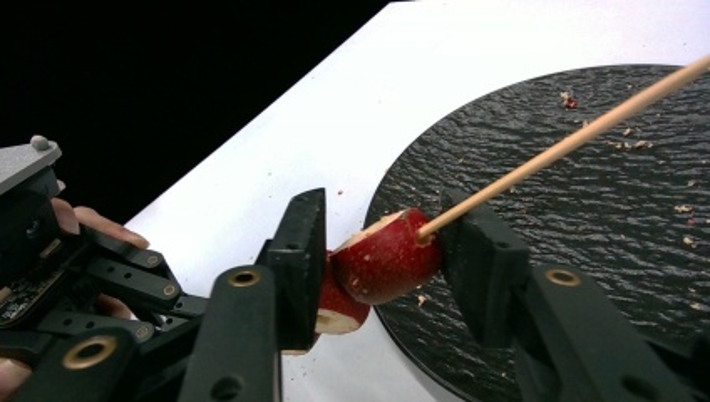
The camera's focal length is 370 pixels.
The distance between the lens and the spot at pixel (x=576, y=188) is 189mm.
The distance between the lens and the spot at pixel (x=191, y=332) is 66mm.
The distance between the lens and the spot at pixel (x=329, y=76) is 474mm.
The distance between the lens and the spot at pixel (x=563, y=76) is 231mm.
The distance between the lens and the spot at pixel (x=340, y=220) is 277mm.
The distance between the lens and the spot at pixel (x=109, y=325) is 158mm.
